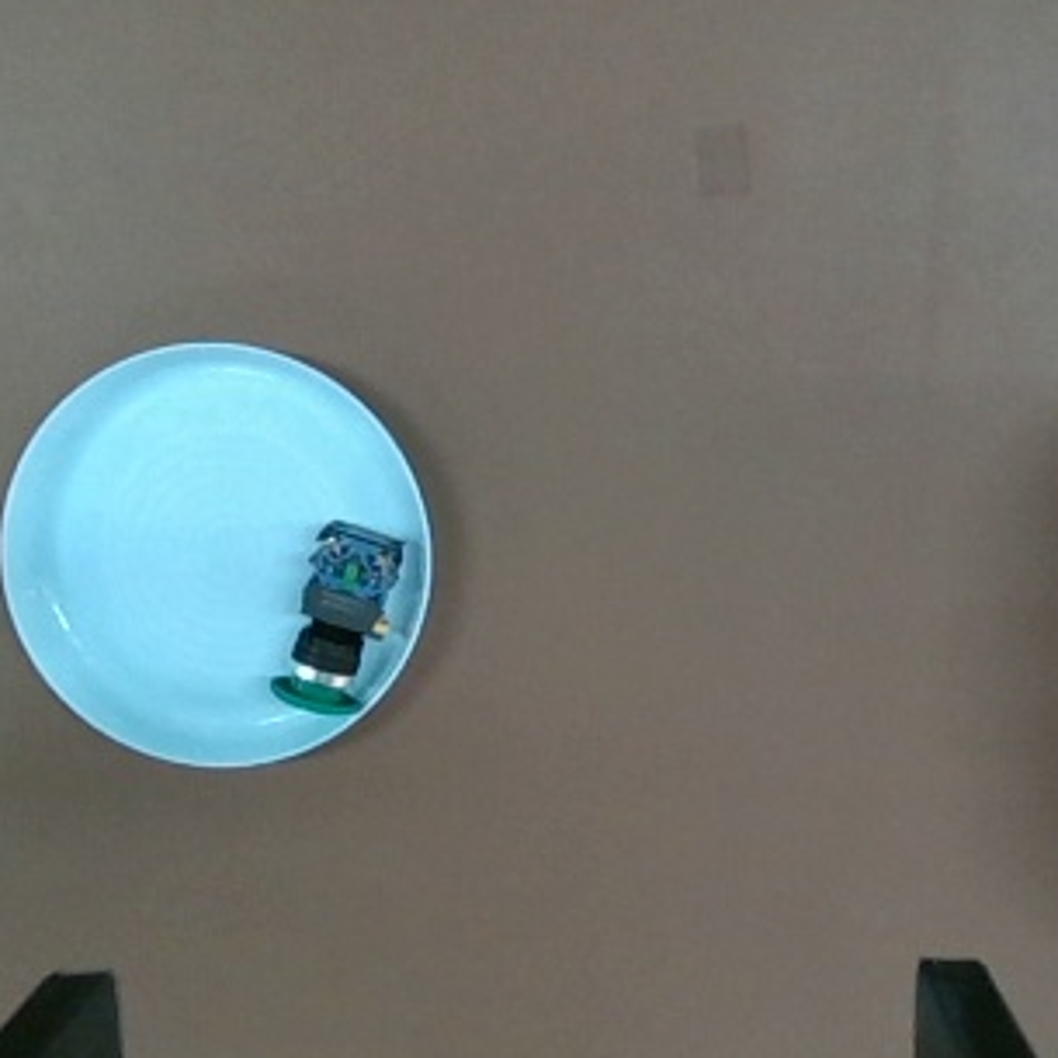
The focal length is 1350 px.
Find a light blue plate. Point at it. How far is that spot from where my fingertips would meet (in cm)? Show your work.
Where the fingertips would meet: at (527, 987), depth ≈ 16.4 cm
Light blue plate: at (171, 497), depth ≈ 58.6 cm
Ahead = object depth - fingertip depth = 58.6 - 16.4 = 42.2 cm
Right of the fingertips ≈ -18.2 cm
Down from the fingertips ≈ -5.4 cm
Distance = √(ahead² + right² + down²) = √(42.2² + (-18.2)² + (-5.4)²) = 46.3 cm
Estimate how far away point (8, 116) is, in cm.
57.1
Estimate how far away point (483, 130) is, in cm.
57.3
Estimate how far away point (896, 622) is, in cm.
59.7
